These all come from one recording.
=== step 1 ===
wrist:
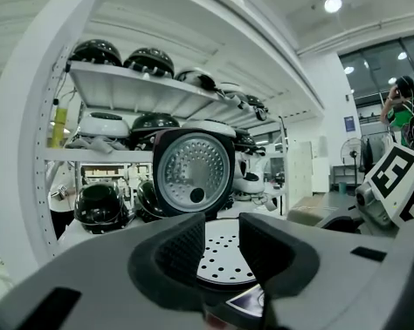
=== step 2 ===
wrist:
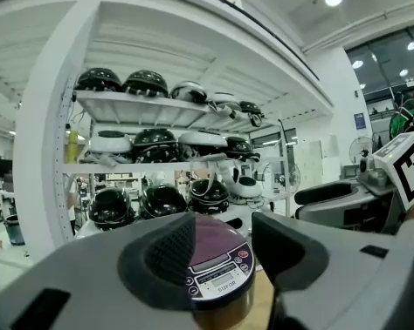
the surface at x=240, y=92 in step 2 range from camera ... 2.47 m
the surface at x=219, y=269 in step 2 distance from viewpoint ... 0.23 m
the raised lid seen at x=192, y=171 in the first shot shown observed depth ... 0.38 m
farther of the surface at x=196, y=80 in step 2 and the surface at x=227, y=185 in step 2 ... the surface at x=196, y=80 in step 2
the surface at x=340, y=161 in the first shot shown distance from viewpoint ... 2.70 m
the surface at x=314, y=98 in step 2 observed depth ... 2.02 m
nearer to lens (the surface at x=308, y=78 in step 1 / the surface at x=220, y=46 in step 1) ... the surface at x=220, y=46 in step 1
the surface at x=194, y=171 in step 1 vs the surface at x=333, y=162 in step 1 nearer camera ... the surface at x=194, y=171 in step 1
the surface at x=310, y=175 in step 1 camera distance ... 3.27 m
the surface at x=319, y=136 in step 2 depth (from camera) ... 3.20 m
